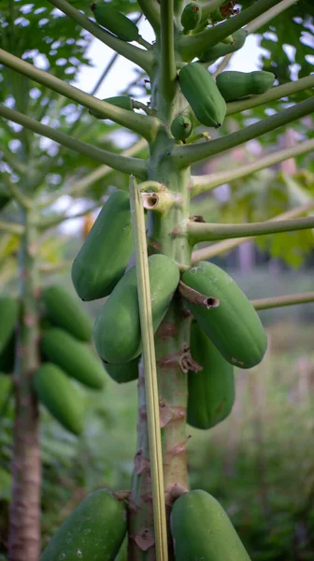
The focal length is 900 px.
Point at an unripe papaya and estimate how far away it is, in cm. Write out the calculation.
Position in the image: (105, 250)
Edge pixels: (87, 299), (125, 193)
Apparent size = √((125 - 87)² + (299 - 193)²) = 113 px
Physical size ≈ 21.0 cm
Depth = focal length · physical size / apparent size = 900 · 21.0 / 113 = 167.3 cm
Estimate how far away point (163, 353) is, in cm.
171.5
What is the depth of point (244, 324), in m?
1.59
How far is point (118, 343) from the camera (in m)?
1.53
